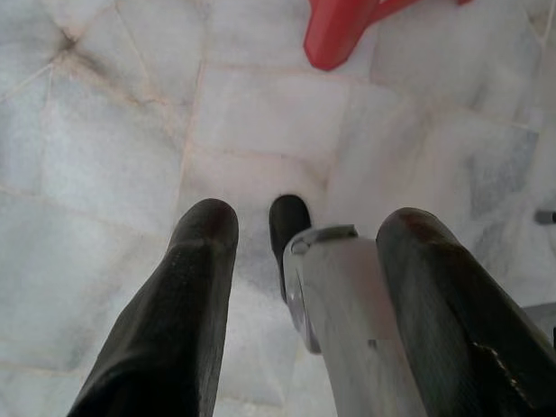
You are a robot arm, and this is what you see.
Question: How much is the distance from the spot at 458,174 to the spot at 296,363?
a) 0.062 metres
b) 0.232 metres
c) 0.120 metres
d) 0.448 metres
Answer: d)

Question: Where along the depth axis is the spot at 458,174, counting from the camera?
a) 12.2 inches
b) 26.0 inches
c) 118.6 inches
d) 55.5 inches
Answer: b)

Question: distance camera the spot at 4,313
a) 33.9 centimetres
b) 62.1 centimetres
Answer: b)

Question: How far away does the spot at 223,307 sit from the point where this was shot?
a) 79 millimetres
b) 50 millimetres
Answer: a)

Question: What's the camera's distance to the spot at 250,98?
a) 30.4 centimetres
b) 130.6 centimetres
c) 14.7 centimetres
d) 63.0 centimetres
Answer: d)

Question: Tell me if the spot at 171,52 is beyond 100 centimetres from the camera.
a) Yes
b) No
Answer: b)

